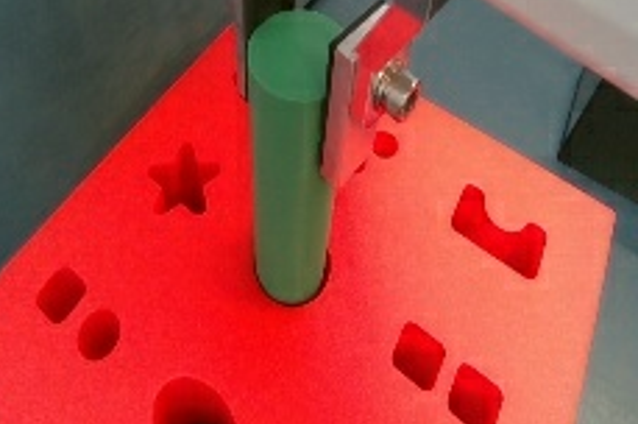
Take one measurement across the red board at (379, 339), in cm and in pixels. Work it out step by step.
Actual size ≈ 25.3 cm
Edge pixels: (11, 265), (581, 380)
Size in pixels = √((581 − 11)² + (380 − 265)²) = 581 px
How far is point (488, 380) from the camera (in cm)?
17.8
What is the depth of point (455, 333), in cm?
18.7
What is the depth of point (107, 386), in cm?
17.7
